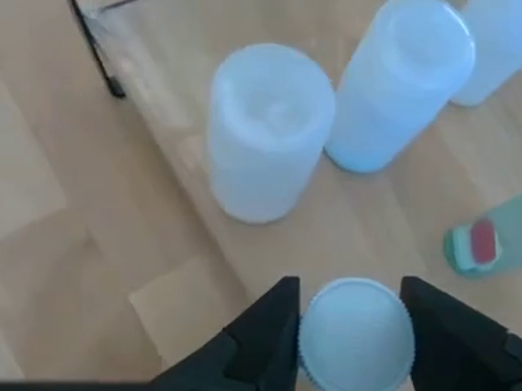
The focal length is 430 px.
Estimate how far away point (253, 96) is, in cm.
10.4
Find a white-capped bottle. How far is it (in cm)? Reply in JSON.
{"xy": [356, 341], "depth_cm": 9.2}
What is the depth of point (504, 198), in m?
0.179
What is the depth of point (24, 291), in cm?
17.7
